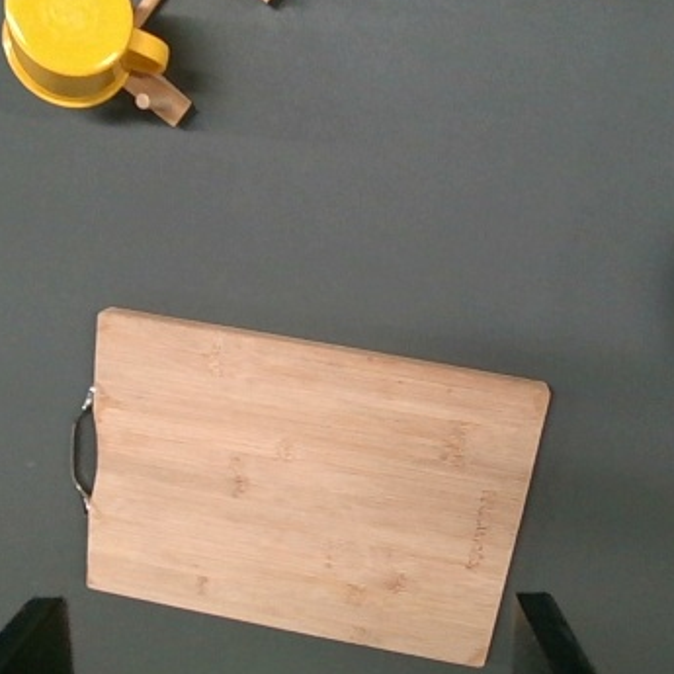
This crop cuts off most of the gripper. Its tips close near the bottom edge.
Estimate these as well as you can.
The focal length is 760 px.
* **forward distance from the jaw tips along the approach axis to the board at [290, 485]:** 0.404 m
* **planar fingertip move to the yellow cup at [73, 45]:** left by 0.138 m / up by 0.211 m
* **sideways offset of the board at [290, 485] from fingertips:** left by 0.030 m
* **the yellow cup at [73, 45] camera distance:** 0.413 m
